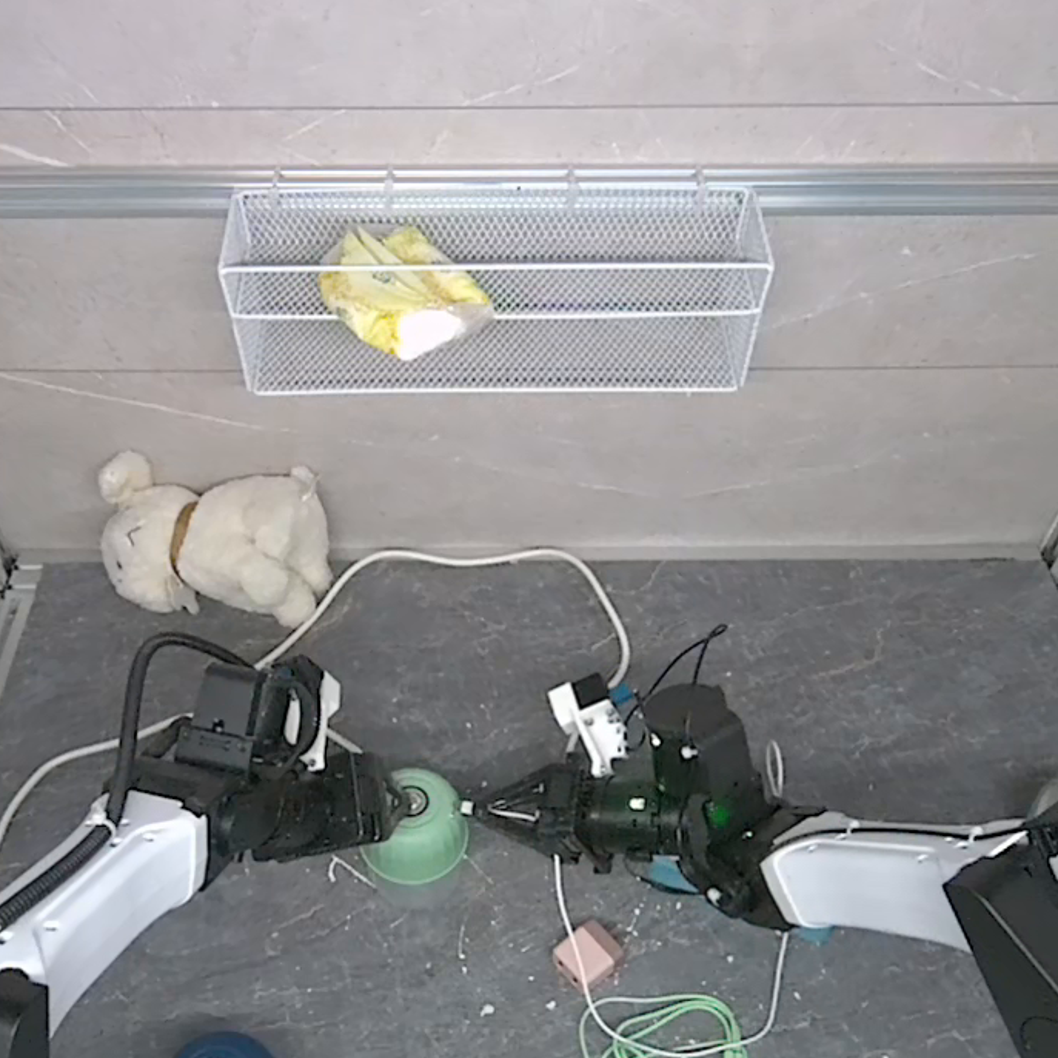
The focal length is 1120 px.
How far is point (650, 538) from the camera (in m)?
1.27
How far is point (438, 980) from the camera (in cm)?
92.8
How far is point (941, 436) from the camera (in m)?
1.16
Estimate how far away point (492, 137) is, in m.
0.91
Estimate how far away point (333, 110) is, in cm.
90.1
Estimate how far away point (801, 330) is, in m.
1.06
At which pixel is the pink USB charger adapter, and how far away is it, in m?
(590, 954), 0.915 m
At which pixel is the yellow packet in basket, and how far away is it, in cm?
(393, 285), 87.0 cm
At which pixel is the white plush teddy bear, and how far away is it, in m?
(247, 541), 1.110 m
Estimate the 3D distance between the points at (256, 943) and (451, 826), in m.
0.20
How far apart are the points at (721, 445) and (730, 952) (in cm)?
52.4
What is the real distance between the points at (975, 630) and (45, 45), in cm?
101.4
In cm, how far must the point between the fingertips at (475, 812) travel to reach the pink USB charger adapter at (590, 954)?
15.4
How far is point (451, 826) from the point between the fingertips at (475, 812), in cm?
2.2
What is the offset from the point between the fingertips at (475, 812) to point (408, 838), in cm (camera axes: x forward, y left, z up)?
0.3, 5.3, -2.1
